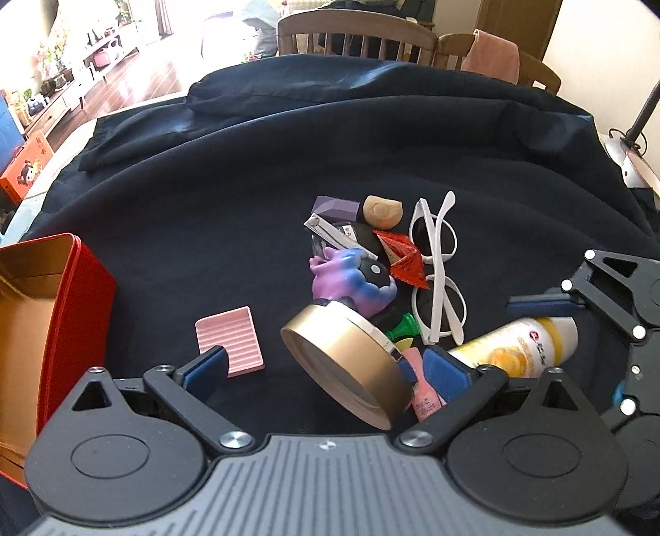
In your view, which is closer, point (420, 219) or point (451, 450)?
point (451, 450)

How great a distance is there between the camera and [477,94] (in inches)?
11.49

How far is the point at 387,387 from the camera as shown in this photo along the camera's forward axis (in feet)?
0.395

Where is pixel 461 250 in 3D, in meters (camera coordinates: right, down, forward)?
(0.111, -0.021, 0.237)

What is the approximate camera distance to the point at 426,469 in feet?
0.158

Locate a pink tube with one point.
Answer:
(424,396)

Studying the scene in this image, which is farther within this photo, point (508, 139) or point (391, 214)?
point (508, 139)

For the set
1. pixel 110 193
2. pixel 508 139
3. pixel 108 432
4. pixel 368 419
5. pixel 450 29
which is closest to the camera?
pixel 108 432

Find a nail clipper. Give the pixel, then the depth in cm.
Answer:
(330, 233), 21.6 cm

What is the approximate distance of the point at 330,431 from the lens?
0.169m

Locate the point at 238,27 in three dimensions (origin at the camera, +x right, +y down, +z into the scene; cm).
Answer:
(-85.8, -241.9, 221.1)

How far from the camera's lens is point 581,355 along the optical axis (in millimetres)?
186

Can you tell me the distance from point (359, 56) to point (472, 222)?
2.673ft

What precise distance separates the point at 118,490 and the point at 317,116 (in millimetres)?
280

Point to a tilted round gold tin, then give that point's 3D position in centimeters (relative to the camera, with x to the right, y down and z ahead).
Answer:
(347, 363), at (0.8, 3.5, 11.9)

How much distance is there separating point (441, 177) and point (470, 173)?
37 mm

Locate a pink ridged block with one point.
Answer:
[229,339]

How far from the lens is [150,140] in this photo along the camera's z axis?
0.294m

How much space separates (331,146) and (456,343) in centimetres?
19.8

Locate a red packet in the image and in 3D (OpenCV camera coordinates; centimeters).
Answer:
(402, 257), at (5.5, -1.3, 21.8)

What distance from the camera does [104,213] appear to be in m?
0.227

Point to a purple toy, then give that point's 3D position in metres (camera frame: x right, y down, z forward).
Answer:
(350, 280), at (0.013, 0.003, 0.167)

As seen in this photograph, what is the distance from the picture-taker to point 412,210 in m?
0.254
